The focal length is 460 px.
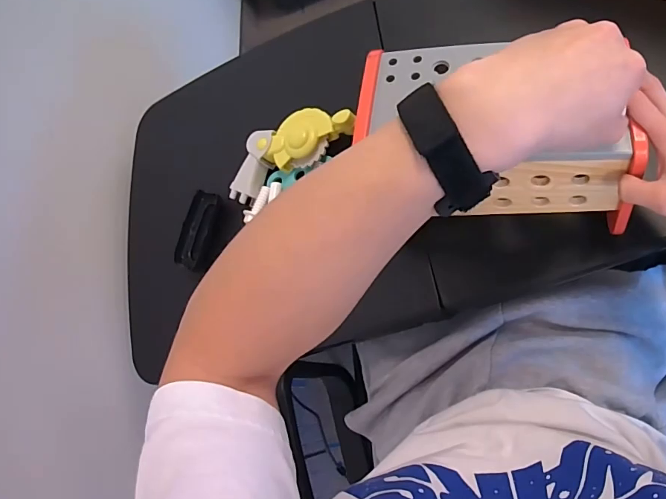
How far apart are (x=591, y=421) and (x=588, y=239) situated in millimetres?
201

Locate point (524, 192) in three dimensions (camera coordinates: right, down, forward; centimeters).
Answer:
(16.8, -5.0, 37.4)

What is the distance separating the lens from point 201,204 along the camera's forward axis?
0.643 m

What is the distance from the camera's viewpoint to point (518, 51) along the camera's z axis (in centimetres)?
20.8

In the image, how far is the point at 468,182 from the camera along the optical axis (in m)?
0.218

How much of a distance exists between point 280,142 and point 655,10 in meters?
0.583

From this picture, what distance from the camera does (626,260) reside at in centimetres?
43.2

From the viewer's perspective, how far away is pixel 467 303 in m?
0.499

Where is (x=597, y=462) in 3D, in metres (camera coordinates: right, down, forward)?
(0.177, 0.162, 0.265)

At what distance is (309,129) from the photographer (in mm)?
564

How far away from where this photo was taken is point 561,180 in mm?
346

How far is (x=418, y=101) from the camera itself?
219 mm

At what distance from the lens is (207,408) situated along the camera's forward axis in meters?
0.235

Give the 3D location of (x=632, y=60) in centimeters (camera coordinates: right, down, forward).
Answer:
(15.8, -10.6, 19.5)
